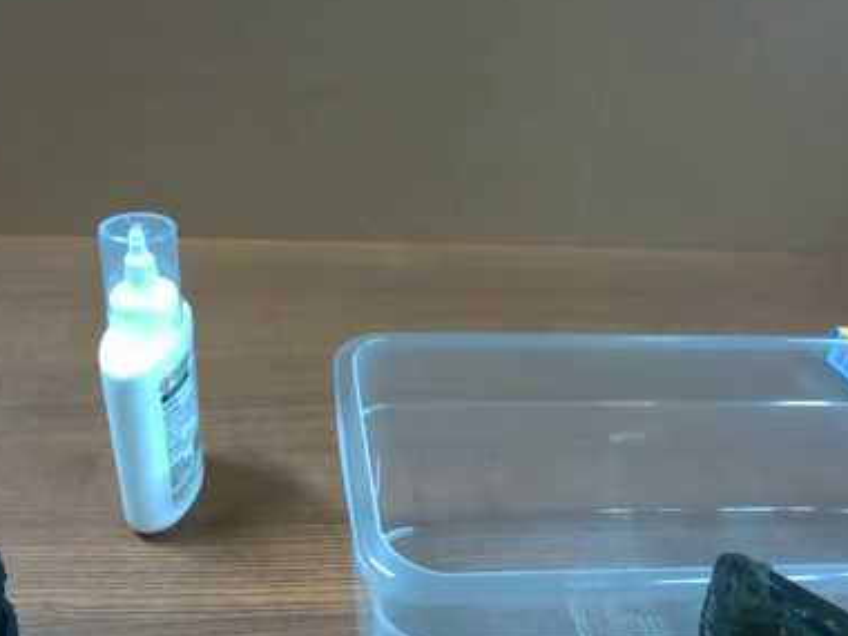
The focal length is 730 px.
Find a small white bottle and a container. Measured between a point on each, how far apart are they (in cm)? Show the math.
Small white bottle: pixel (148, 342), depth ≈ 28.6 cm
Container: pixel (574, 463), depth ≈ 33.8 cm
Difference in the image plane ≈ 19.2 cm
Depth difference = 33.8 − 28.6 = 5.2 cm
Distance = √(difference in the image plane² + depth difference²) = √(19.2² + 5.2²) = 19.9 cm
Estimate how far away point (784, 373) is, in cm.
32.0
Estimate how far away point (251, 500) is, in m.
0.352
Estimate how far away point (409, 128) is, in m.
0.583
